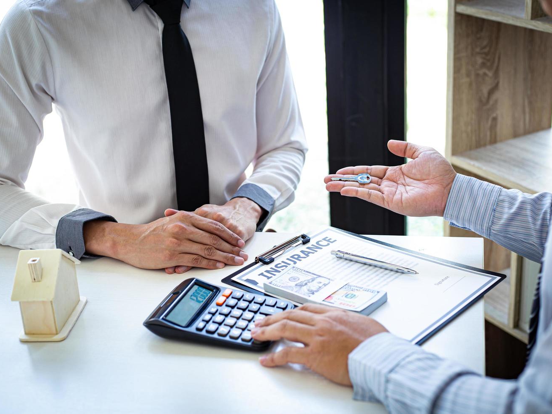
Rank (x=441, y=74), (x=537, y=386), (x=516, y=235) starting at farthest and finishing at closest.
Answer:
1. (x=441, y=74)
2. (x=516, y=235)
3. (x=537, y=386)

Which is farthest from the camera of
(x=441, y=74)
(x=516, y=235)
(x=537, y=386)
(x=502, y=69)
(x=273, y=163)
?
(x=441, y=74)

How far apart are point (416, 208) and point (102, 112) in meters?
0.77

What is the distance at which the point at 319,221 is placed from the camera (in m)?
2.67

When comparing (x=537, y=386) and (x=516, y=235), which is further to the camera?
(x=516, y=235)

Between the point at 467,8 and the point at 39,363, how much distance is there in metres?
1.51

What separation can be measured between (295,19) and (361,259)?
54.7 inches

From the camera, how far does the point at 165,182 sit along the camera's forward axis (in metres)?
1.47

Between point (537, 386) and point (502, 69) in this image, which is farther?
point (502, 69)

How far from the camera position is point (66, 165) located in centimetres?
253

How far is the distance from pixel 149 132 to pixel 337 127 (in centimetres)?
103

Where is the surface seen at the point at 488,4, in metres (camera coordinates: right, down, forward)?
(0.64, -0.61, 1.72)

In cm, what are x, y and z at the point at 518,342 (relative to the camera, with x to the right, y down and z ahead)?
(88, 49, 207)

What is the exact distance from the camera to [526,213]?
1.10 meters

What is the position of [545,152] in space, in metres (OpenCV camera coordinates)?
(0.89, -0.18, 1.88)

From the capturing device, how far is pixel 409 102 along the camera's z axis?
2.29 meters

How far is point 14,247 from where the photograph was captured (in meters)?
1.29

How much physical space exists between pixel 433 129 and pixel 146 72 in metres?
1.37

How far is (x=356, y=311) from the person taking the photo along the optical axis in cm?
95

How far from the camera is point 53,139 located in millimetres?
2461

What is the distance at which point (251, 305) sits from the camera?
987 millimetres

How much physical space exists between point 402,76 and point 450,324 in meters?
1.45

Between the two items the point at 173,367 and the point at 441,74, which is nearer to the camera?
the point at 173,367
